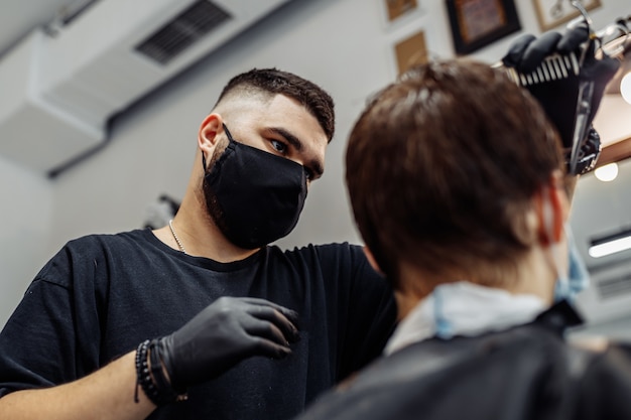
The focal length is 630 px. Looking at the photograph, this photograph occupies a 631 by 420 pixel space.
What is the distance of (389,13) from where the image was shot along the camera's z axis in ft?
9.09

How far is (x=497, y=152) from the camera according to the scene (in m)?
0.88

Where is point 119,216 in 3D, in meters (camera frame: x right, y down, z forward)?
(-1.12, 0.03, 3.58)

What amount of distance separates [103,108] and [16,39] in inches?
30.7

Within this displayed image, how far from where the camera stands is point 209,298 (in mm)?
1664

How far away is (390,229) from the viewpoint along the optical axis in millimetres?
941

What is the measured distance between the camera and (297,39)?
3.15m

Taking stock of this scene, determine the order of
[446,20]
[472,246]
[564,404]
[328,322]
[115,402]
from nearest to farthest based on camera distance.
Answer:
[564,404] → [472,246] → [115,402] → [328,322] → [446,20]

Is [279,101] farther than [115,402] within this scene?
Yes

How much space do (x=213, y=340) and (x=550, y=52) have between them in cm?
96

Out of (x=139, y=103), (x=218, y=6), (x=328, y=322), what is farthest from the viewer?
(x=139, y=103)

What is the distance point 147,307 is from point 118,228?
80.8 inches

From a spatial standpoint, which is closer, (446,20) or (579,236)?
(579,236)

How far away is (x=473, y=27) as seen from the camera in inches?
99.0

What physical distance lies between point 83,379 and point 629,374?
1.08 m

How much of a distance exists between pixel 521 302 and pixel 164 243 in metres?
1.18

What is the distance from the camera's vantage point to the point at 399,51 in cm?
268

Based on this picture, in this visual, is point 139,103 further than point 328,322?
Yes

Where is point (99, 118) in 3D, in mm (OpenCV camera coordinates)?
(-1322, -561, 3838)

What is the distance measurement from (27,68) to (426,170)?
3436 mm

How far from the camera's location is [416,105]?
3.12ft

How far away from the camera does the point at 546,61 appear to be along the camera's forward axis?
1.41 meters

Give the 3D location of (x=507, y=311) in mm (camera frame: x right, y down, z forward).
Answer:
(255, 135, 833)
